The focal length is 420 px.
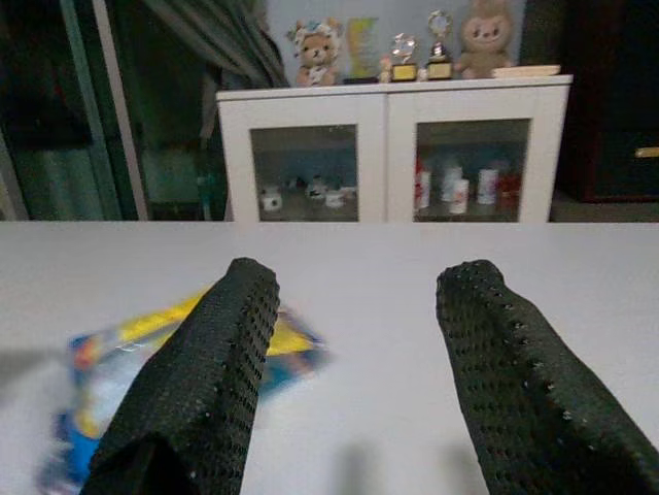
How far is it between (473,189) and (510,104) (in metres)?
0.220

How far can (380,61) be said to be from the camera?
1.098 metres

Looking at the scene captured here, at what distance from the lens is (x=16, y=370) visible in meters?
0.279

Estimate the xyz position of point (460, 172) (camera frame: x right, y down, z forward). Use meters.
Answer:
(0.308, -0.167, 0.988)

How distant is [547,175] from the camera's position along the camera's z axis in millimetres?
892

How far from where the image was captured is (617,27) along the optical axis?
82.9 cm

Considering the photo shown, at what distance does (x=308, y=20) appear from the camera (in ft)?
3.528

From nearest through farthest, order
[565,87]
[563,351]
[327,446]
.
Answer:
[563,351] → [327,446] → [565,87]

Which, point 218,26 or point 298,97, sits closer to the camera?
point 298,97

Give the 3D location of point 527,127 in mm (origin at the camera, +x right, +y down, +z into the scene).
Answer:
(413, -243, 873)

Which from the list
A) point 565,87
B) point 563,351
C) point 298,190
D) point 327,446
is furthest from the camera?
point 298,190

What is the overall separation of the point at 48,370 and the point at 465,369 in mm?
295

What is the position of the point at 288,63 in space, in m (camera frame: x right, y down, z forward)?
(-0.119, -0.505, 1.168)

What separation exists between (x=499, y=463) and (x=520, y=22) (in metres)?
1.291

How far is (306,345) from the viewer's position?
24.5 centimetres

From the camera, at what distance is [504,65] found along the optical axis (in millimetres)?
1081

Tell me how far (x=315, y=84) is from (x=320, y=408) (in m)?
1.000

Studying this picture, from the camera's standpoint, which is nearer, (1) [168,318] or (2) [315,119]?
(1) [168,318]

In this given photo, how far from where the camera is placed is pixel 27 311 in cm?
36.2

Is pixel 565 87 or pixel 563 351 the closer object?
pixel 563 351

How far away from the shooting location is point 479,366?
0.263 ft
